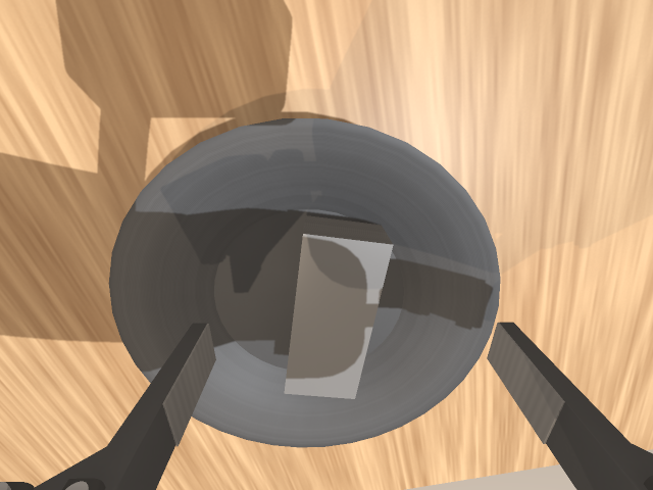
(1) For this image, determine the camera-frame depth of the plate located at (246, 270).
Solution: Maybe 130 millimeters.
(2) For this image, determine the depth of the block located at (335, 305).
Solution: Maybe 111 millimeters.
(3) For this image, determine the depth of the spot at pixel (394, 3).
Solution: Maybe 98 millimeters.
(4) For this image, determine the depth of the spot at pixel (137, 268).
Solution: Maybe 113 millimeters.
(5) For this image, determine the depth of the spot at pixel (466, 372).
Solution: Maybe 135 millimeters.
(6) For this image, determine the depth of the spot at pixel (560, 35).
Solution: Maybe 103 millimeters.
